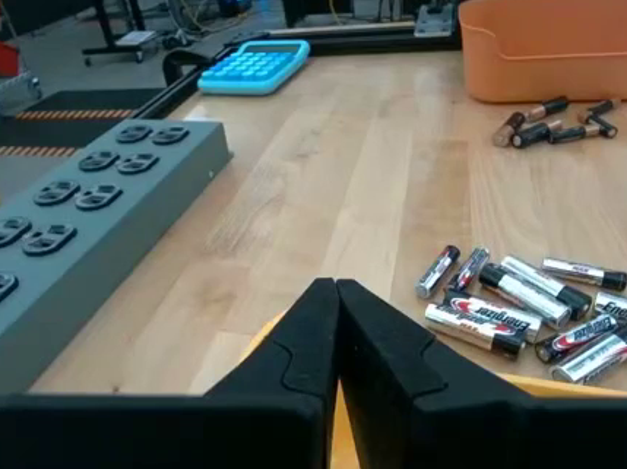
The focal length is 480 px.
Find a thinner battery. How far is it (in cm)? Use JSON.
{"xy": [487, 333], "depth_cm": 23.5}
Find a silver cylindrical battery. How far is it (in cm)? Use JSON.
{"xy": [496, 278], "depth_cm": 26.6}
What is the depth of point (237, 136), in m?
0.501
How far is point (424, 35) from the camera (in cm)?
66.0
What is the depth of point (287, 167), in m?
0.430
